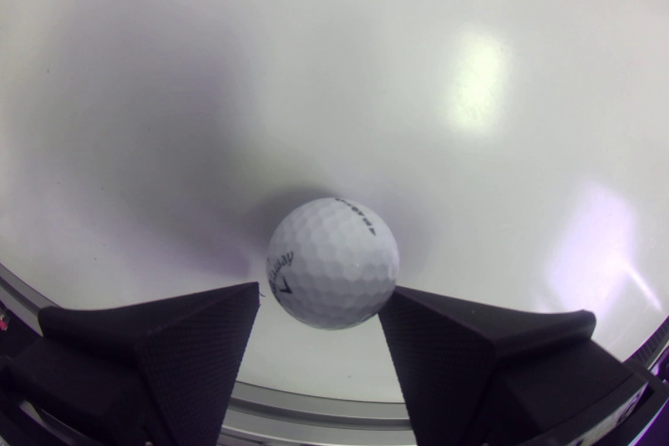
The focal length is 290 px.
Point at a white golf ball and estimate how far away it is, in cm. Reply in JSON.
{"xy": [332, 263], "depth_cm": 9.5}
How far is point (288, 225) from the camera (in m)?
0.103
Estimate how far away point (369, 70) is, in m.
0.086
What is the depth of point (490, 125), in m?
0.089
